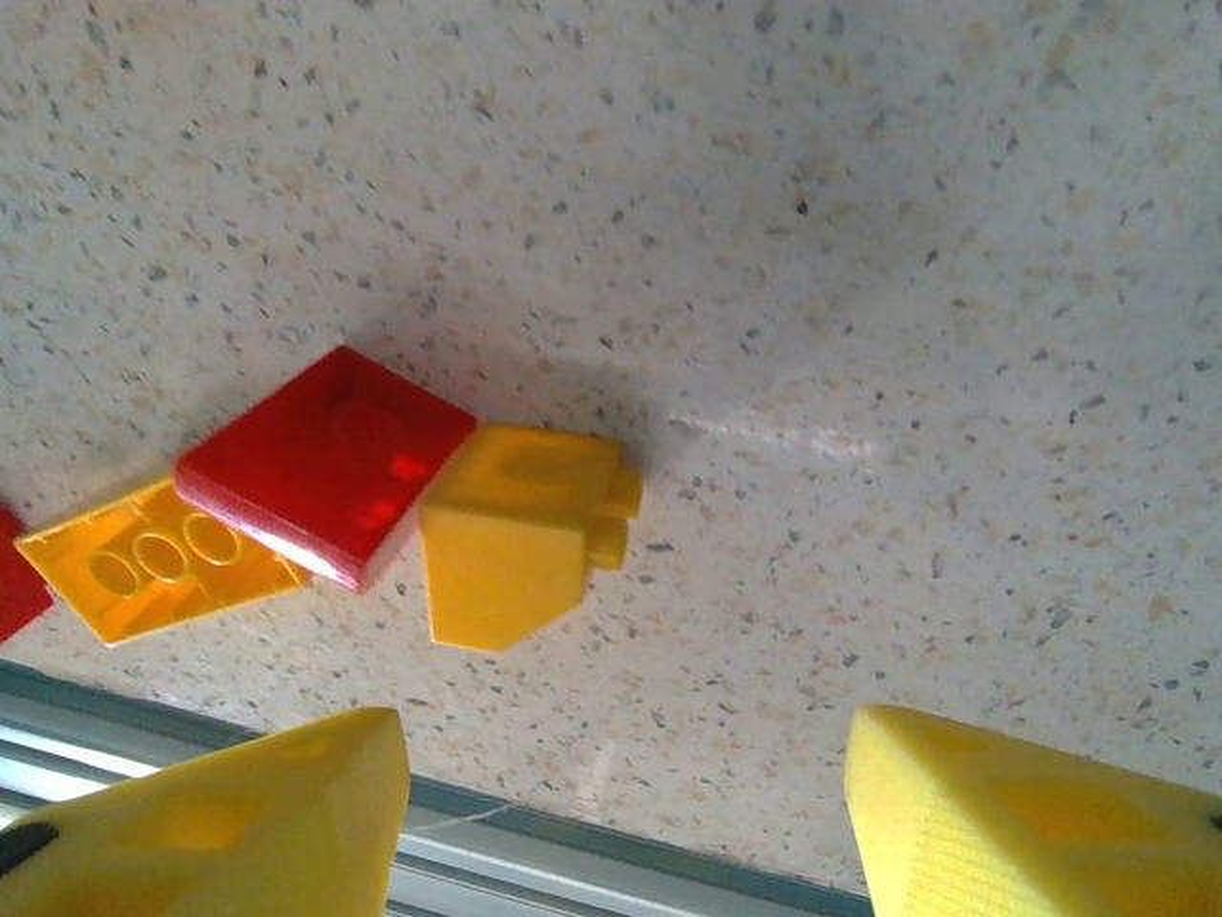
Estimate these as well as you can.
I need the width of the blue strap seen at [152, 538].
I can't tell, because I don't see any blue strap.
